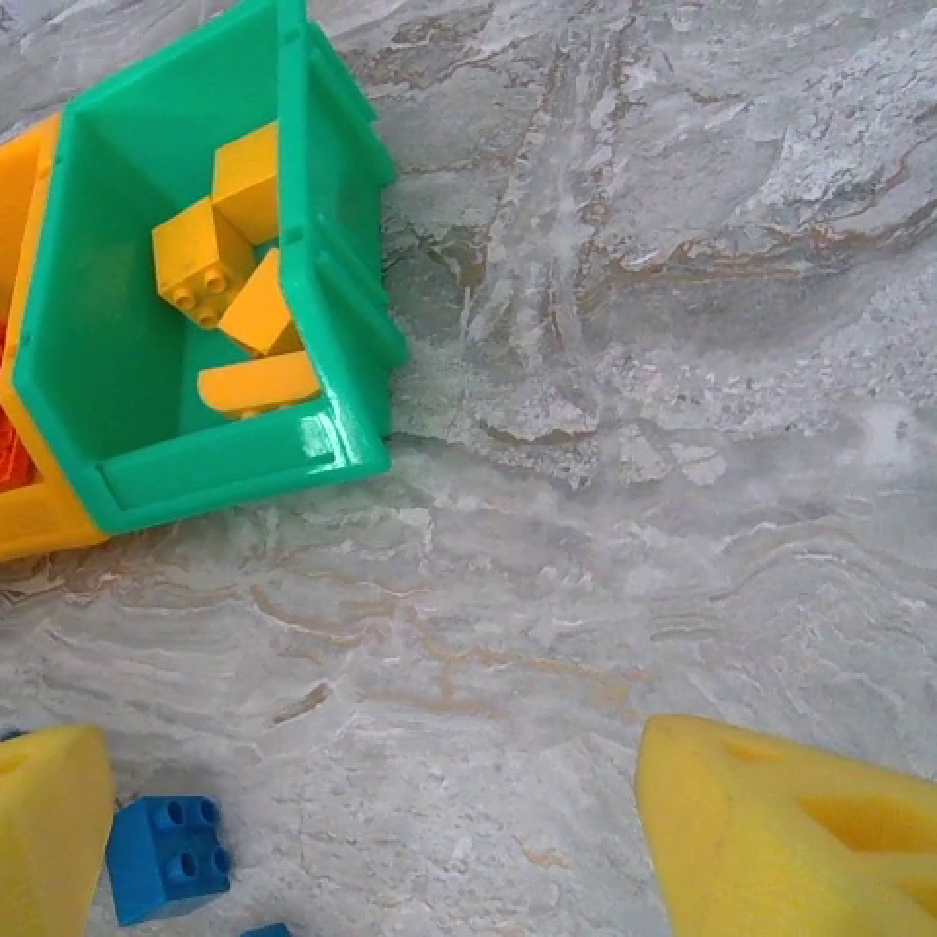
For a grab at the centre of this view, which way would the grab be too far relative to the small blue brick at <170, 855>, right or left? right
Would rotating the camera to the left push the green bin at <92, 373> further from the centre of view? no
